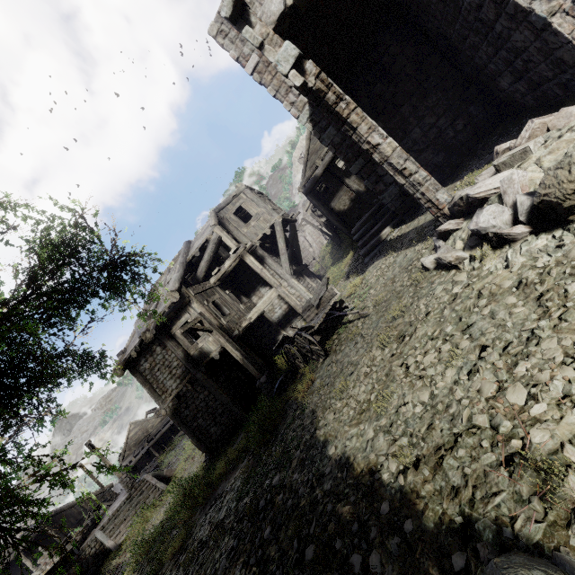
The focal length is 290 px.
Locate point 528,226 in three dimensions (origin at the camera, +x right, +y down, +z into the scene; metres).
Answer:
(3.40, -0.85, 4.05)

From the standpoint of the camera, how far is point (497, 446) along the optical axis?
264 cm

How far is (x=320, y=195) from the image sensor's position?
23031 millimetres

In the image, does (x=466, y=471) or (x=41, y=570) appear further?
(x=41, y=570)

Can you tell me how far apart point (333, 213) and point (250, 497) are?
794 inches

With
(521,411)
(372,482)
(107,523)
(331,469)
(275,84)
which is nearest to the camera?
(521,411)

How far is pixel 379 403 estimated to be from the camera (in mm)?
4641

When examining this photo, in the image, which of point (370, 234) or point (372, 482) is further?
point (370, 234)

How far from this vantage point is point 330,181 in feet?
74.3

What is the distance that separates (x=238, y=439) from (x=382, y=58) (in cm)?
1491

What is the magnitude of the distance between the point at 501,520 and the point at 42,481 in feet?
14.2

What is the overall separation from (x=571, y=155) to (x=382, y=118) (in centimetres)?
878

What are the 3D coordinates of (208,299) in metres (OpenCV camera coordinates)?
(-3.75, 0.58, 13.70)

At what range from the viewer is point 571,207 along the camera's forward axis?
339 centimetres

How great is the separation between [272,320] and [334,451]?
490 inches

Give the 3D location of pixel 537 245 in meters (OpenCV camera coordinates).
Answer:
(3.39, -0.57, 3.89)

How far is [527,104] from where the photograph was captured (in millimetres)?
7605

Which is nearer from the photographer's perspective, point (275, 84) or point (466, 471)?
point (466, 471)

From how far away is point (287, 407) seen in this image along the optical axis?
342 inches

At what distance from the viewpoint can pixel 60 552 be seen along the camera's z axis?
341 cm

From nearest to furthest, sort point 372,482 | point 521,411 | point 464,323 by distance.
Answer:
point 521,411, point 372,482, point 464,323

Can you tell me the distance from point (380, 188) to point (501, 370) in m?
9.69

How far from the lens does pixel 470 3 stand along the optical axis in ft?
19.7
